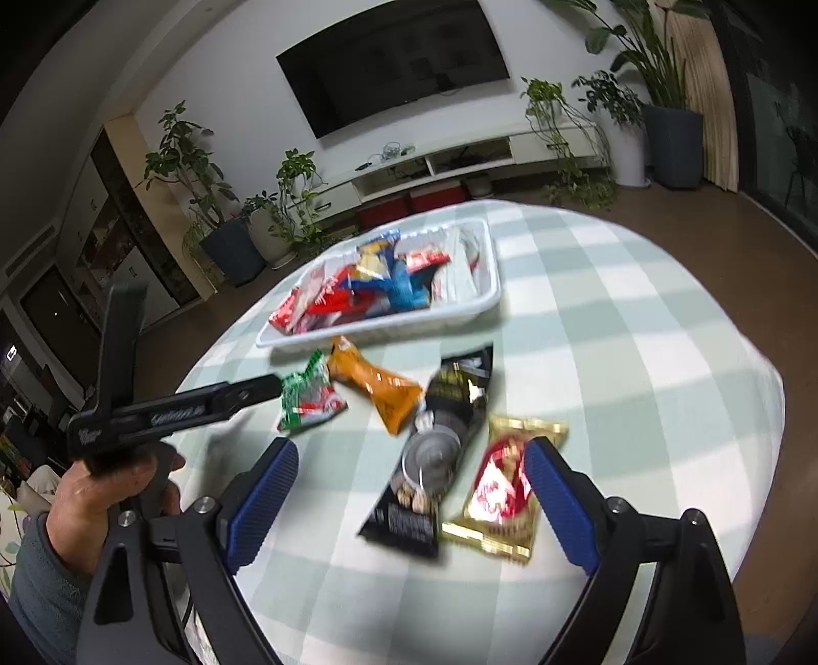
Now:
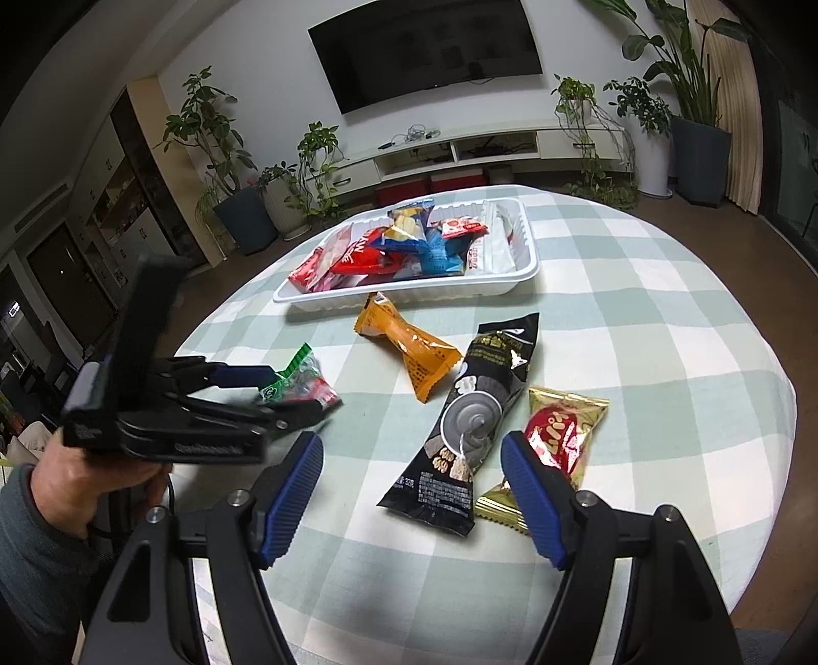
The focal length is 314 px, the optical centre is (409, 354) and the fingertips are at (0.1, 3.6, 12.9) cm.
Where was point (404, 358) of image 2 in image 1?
[371, 398]
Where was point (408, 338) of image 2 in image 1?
[372, 380]
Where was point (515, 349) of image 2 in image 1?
[472, 382]
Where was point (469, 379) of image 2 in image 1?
[426, 416]
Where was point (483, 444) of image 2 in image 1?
[444, 475]
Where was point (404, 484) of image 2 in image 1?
[376, 516]
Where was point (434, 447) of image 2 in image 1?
[397, 482]
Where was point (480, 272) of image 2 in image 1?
[444, 302]
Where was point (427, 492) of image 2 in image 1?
[395, 522]
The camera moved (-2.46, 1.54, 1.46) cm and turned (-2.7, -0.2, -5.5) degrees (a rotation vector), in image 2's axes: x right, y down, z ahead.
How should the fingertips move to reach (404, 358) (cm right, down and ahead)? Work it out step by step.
Same point in image 1: (371, 398)
Lens distortion: small
Without the rotation = (371, 398) rotated by (2.7, 0.2, 5.5) degrees = (369, 379)
Disparity in x = 369 - 404 = -35 px
Pixels from centre = 369 - 409 = -40 px
Depth = (focal length × move right - pixels from centre × move ahead) / disparity = (314 × (-2.46) - (-40) × 1.46) / (-35) = (-772.44 - (-58.4)) / (-35) = -714.04 / (-35) = 20.4 cm
Right of the camera = (x - centre x) × depth / focal length = (404 - 409) × 20.4 / 314 = -0.3 cm
Down from the camera = (y - centre y) × depth / focal length = (358 - 354) × 20.4 / 314 = 0.3 cm
Offset = (right, down, depth) - fingertips = (-0.3, 0.3, 20.4) - (0.1, 3.6, 12.9) = (-0.4, -3.3, 7.5) cm
Between the fingers? no
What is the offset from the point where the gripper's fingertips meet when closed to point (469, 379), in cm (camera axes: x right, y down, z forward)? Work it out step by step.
Same point in image 1: (426, 416)
Lens distortion: small
Without the rotation = (426, 416) rotated by (2.7, 0.2, 5.5) degrees = (422, 402)
Disparity in x = 422 - 469 = -47 px
Pixels from centre = 422 - 409 = 13 px
Depth = (focal length × move right - pixels from centre × move ahead) / disparity = (314 × (-2.46) - 13 × 1.46) / (-47) = (-772.44 - 18.98) / (-47) = -791.42 / (-47) = 16.8 cm
Right of the camera = (x - centre x) × depth / focal length = (469 - 409) × 16.8 / 314 = 3.2 cm
Down from the camera = (y - centre y) × depth / focal length = (379 - 354) × 16.8 / 314 = 1.3 cm
Offset = (right, down, depth) - fingertips = (3.2, 1.3, 16.8) - (0.1, 3.6, 12.9) = (3.1, -2.3, 3.9) cm
Between the fingers? no
